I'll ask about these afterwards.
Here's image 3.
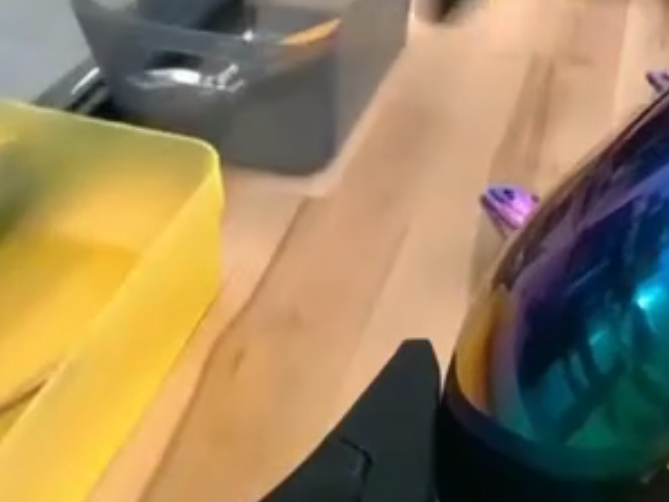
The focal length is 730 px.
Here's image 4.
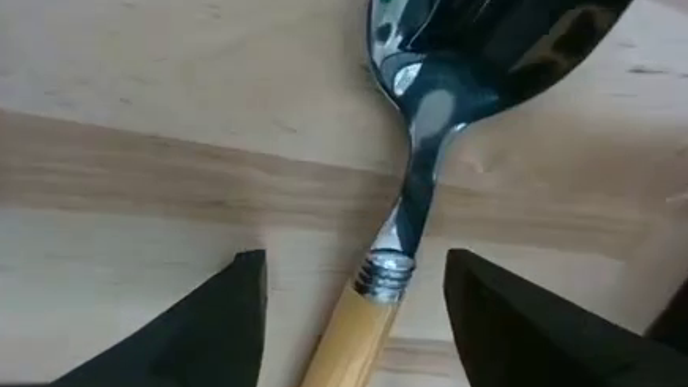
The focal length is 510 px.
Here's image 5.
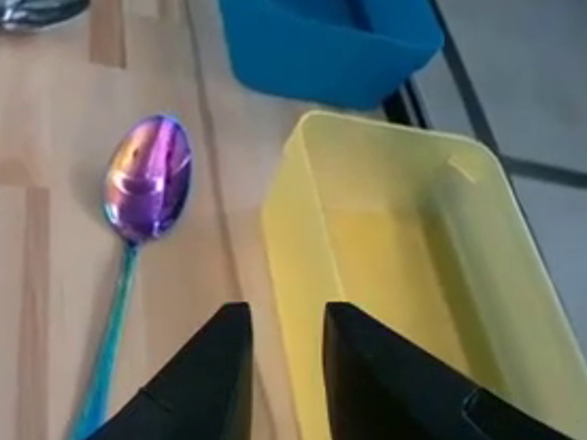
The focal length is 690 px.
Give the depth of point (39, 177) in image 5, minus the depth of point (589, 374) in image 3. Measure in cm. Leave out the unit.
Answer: 27.3
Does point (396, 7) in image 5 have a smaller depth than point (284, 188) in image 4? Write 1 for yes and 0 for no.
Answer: 0
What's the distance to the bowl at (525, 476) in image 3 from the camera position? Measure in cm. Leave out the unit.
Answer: 6.6
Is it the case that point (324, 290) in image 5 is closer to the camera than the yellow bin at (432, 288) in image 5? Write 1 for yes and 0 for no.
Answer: 1
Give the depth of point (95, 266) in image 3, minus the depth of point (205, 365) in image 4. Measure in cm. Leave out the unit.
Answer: 27.9
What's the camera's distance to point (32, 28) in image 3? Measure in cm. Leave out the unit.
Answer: 227.3
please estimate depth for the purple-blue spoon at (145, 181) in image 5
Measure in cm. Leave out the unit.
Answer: 33.2
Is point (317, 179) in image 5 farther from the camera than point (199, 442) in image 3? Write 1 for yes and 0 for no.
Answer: 1
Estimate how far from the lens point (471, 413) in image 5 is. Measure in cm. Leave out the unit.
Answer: 7.2
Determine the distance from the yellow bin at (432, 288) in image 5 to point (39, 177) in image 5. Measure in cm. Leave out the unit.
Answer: 22.7
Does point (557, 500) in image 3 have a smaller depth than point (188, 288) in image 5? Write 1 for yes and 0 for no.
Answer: 1
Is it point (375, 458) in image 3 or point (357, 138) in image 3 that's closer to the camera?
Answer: point (375, 458) in image 3
